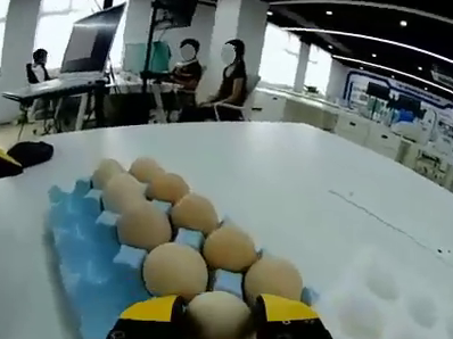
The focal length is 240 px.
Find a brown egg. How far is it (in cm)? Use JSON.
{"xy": [229, 249], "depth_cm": 16.0}
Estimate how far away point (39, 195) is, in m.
0.254
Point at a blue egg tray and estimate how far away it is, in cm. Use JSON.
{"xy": [99, 269], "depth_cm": 14.3}
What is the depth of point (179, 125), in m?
0.655
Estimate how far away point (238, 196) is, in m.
0.335
